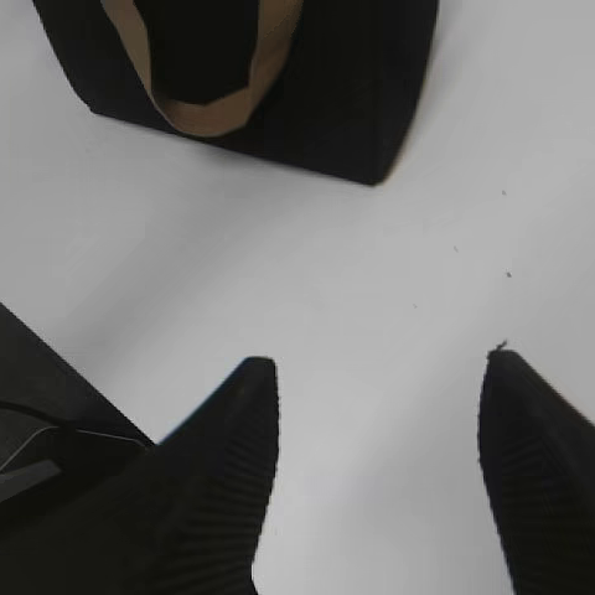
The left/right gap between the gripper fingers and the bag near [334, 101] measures 2.3 cm left.
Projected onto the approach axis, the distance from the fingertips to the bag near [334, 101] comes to 29.4 cm.
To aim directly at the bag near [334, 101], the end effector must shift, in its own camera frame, up.
